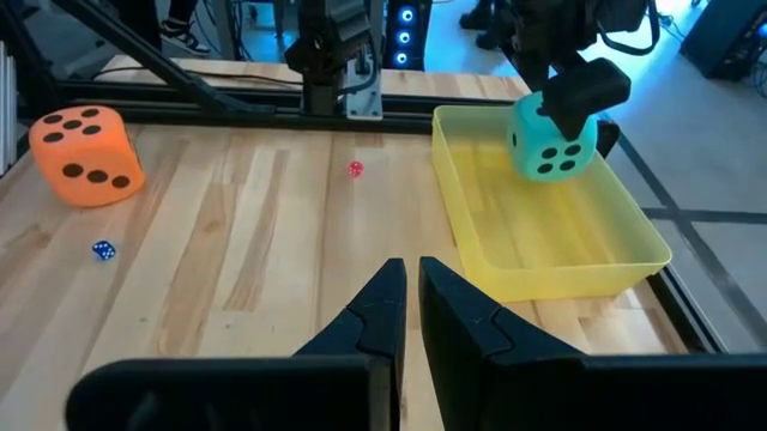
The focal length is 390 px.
Prompt: Spin the picture a full turn in its own plane. Which side of the teal die at pixel (549, 159) is the tiny blue die at pixel (104, 250) on then, left or right?
Response: Left

Prompt: If this photo were rotated 90 degrees counterclockwise, would the tiny blue die at pixel (104, 250) be below or above the teal die at pixel (549, 159)?
Response: Below

